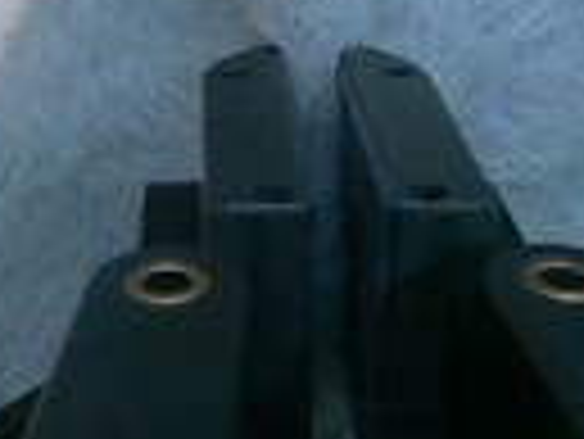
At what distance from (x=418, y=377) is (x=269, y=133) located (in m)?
0.027

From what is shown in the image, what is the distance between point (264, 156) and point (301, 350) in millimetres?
18

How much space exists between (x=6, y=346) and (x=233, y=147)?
5.4 centimetres

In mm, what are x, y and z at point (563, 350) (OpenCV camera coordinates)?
(18, 9, 68)

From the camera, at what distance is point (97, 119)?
14.2 cm

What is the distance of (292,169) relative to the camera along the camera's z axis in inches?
3.47

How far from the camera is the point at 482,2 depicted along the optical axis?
0.130 metres

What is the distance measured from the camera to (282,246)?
3.26 inches

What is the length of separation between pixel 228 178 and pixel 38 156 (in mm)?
69

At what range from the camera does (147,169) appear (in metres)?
0.132

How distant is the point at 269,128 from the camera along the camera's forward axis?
96mm

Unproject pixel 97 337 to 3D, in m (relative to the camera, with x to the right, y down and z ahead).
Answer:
(-0.014, 0.008, 0.070)

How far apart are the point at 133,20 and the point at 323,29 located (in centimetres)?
4.0

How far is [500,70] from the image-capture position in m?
0.129

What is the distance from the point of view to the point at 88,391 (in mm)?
65

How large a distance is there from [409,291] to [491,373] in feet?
0.041

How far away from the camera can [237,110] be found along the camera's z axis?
0.325 ft

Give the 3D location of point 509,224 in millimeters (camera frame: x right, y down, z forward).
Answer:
(19, 0, 86)
